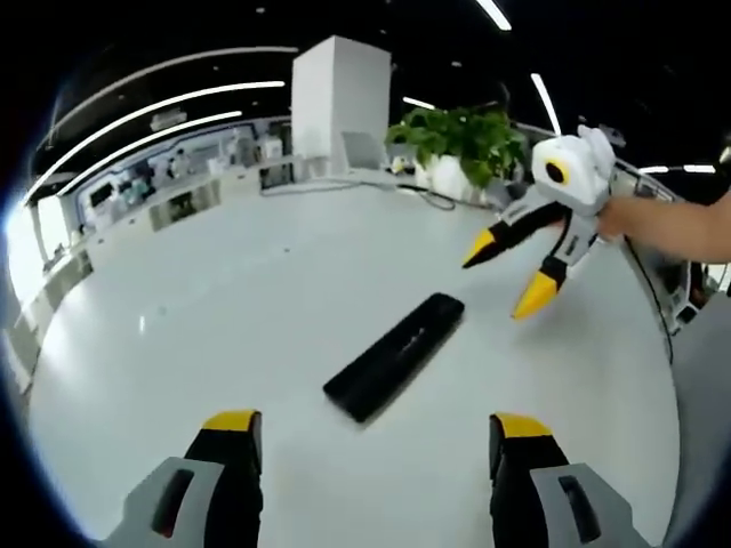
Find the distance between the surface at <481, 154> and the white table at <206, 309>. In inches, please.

roughly 26.3 in

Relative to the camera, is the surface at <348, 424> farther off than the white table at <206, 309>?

No.

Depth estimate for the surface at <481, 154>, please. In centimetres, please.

Estimated at 51.5 cm.

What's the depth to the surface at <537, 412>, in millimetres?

It's about 143 mm away.

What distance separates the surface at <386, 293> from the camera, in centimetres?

The depth is 26.6 cm.

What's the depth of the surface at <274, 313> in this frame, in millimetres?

It's about 238 mm away.

